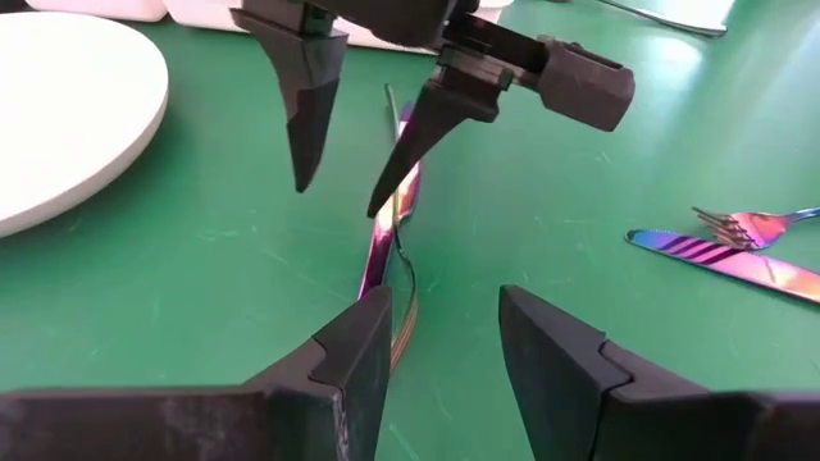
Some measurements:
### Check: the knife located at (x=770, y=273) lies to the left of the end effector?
Nope.

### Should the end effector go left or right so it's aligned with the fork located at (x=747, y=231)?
Right.

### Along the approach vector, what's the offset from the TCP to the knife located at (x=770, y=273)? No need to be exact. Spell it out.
Ten centimetres.

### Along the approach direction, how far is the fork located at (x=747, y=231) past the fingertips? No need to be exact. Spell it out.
Twelve centimetres.

